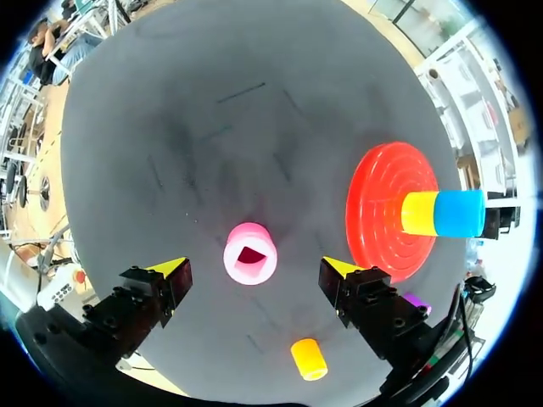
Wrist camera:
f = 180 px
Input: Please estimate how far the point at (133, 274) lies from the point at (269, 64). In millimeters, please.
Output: 222 millimeters
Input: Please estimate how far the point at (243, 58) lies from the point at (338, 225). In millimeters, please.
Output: 212 millimeters
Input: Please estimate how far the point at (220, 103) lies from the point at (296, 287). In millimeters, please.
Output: 199 millimeters
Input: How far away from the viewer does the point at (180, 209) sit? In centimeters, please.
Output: 15.5 centimeters
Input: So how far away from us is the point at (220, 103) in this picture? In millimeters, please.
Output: 158 millimeters
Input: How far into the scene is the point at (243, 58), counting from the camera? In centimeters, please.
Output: 16.1 centimeters
